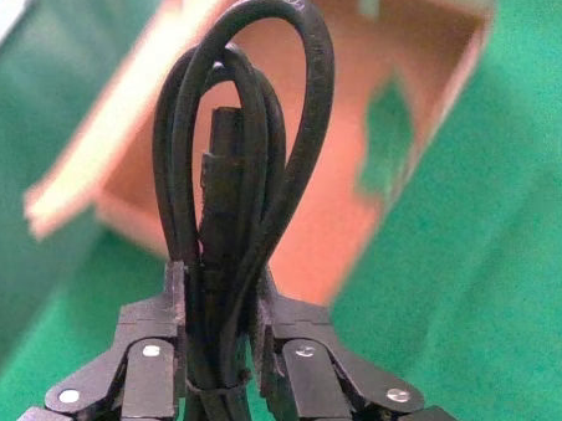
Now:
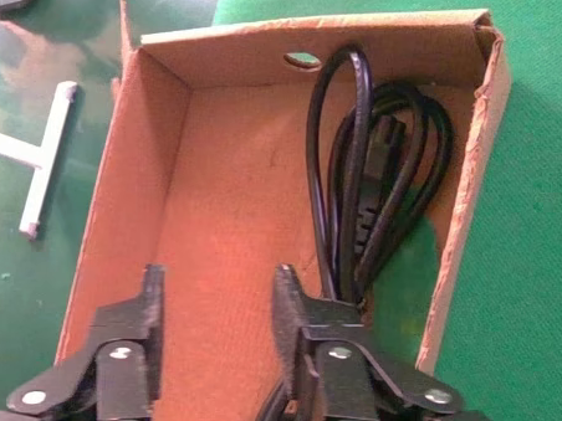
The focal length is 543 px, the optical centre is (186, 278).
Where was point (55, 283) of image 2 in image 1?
out of view
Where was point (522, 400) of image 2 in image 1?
[428, 243]
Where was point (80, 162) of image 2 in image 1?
[21, 70]
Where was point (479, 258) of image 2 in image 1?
[426, 160]
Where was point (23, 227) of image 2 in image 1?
out of view
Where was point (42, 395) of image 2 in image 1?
on the gripper
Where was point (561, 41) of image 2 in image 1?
[505, 52]
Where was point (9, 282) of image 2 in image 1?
out of view
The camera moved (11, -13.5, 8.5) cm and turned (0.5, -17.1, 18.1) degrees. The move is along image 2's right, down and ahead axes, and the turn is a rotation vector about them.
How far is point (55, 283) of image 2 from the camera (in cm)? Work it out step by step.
Same point in image 1: out of view, so can't triangulate
Depth by eye ≈ 135.7 cm
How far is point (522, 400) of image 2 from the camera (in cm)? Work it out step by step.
Same point in image 1: (428, 243)
Lens distortion: small
With the camera's turn undone = (428, 243) rotated by (-0.5, 17.1, -18.1) degrees = (627, 124)
Disparity in y = 124 - 400 = -276 px
Pixels from centre = 124 - 278 = -154 px
Depth = (focal length * move down - pixels from centre * move ahead) / disparity = (543 * (-13.5) - (-154) * 8.5) / (-276) = (-7330.5 - (-1309)) / (-276) = -6021.5 / (-276) = 21.8 cm
